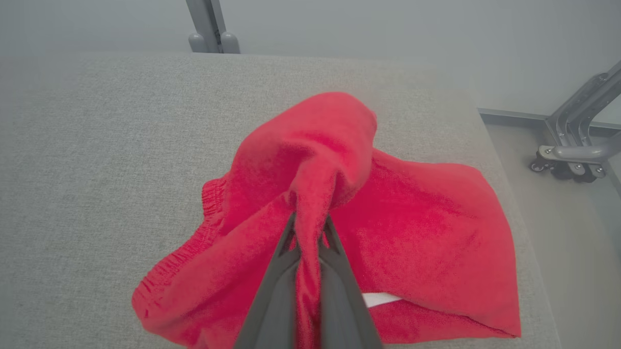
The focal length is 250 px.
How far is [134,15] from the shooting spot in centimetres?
54.2

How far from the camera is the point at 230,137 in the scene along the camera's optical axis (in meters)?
0.26

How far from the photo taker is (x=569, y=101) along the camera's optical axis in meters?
0.65

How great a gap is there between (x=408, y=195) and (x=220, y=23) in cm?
59.0

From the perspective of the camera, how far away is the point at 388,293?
0.17m

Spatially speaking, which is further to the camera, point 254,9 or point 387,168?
point 254,9

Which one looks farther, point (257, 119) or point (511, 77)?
point (511, 77)

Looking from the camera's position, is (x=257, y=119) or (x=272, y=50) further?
(x=272, y=50)

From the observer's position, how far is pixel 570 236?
24.07 inches

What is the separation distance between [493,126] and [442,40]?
388 mm

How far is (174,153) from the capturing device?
24.7 centimetres

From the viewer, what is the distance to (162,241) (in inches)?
7.94

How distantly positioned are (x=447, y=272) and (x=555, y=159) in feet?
2.50

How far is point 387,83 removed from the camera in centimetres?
33.3

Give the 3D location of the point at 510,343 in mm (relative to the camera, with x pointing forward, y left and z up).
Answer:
(182, -149, -126)

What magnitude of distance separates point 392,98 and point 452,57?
39.8 cm

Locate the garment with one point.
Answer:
(336,194)

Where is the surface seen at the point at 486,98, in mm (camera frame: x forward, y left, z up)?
(677, -478, 207)
